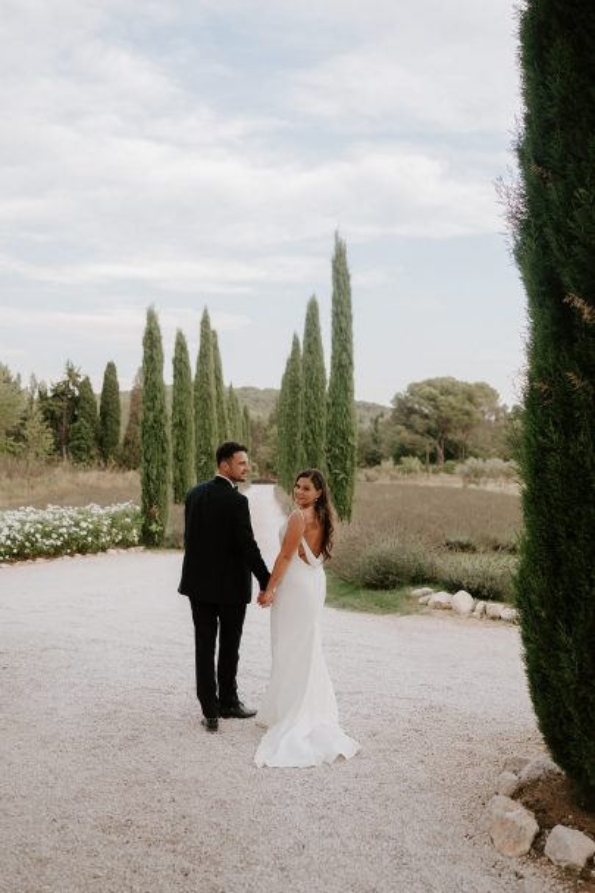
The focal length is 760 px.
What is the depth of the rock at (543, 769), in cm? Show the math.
Opposite edges: (519, 777), (557, 765)
True size ≈ 21.8 cm
Size in the image = √((557 − 519)² + (777 − 765)²) = 40 px
Distance from the camera = focal length × true size ÷ size in the image = 760 × 21.8 ÷ 40 = 414.2 cm
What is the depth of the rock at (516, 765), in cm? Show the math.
Opposite edges: (503, 764), (529, 764)
True size ≈ 15.4 cm
Size in the image = 529 − 503 = 26 px
Distance from the camera = focal length × true size ÷ size in the image = 760 × 15.4 ÷ 26 = 450.2 cm
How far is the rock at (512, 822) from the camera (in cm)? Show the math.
Opposite edges: (507, 796), (507, 856)
True size ≈ 27.8 cm
Size in the image = 856 − 796 = 60 px
Distance from the camera = focal length × true size ÷ size in the image = 760 × 27.8 ÷ 60 = 352.1 cm
